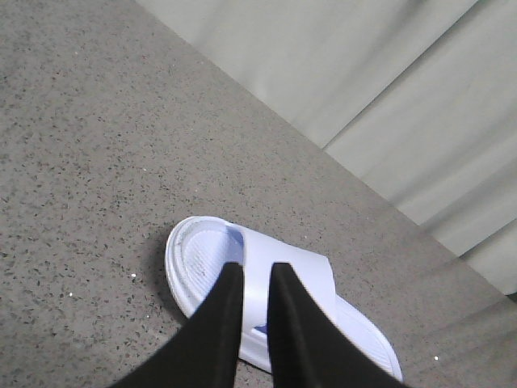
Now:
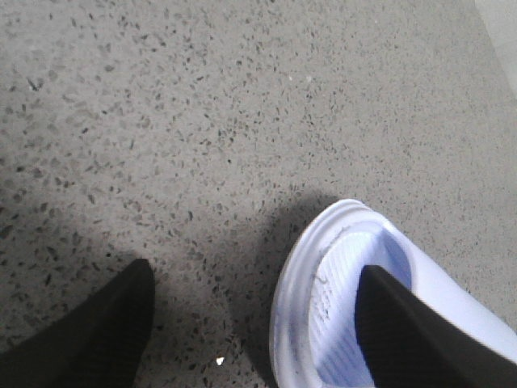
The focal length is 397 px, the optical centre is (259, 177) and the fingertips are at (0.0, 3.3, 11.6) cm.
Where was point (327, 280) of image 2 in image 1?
[197, 256]
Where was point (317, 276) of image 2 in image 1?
[186, 253]
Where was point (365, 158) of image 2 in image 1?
[211, 200]
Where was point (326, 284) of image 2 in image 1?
[197, 257]
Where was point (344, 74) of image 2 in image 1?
[180, 160]
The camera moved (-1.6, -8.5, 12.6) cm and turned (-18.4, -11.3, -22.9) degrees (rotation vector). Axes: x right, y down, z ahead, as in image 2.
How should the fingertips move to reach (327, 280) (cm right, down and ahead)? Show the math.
In image 1: (197, 256)
Lens distortion: small
Without the rotation = (197, 256) rotated by (18.4, 11.3, 22.9) degrees = (274, 116)
Disparity in y = 116 − 280 = -164 px
Pixels from centre = 116 − 177 = -61 px
Depth = (focal length × move down − pixels from centre × move ahead) ÷ disparity = (397 × (-8.5) − (-61) × 12.6) ÷ (-164) = (-3374.5 − (-768.6)) ÷ (-164) = -2605.9 ÷ (-164) = 15.9 cm
Right of the camera = (x − centre x) × depth ÷ focal length = (327 − 259) × 15.9 ÷ 397 = 2.7 cm
Down from the camera = (y − centre y) × depth ÷ focal length = (280 − 177) × 15.9 ÷ 397 = 4.1 cm
Offset = (right, down, depth) − fingertips = (2.7, 4.1, 15.9) − (0.0, 3.3, 11.6) = (2.7, 0.8, 4.3) cm
If I closed now, would that point be between the fingertips? no
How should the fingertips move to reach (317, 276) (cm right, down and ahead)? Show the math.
In image 1: (186, 253)
Lens distortion: small
Without the rotation = (186, 253) rotated by (18.4, 11.3, 22.9) degrees = (266, 109)
Disparity in y = 109 − 276 = -167 px
Pixels from centre = 109 − 177 = -68 px
Depth = (focal length × move down − pixels from centre × move ahead) ÷ disparity = (397 × (-8.5) − (-68) × 12.6) ÷ (-167) = (-3374.5 − (-856.8)) ÷ (-167) = -2517.7 ÷ (-167) = 15.1 cm
Right of the camera = (x − centre x) × depth ÷ focal length = (317 − 259) × 15.1 ÷ 397 = 2.2 cm
Down from the camera = (y − centre y) × depth ÷ focal length = (276 − 177) × 15.1 ÷ 397 = 3.8 cm
Offset = (right, down, depth) − fingertips = (2.2, 3.8, 15.1) − (0.0, 3.3, 11.6) = (2.2, 0.5, 3.5) cm
If I closed now, would that point be between the fingertips? no
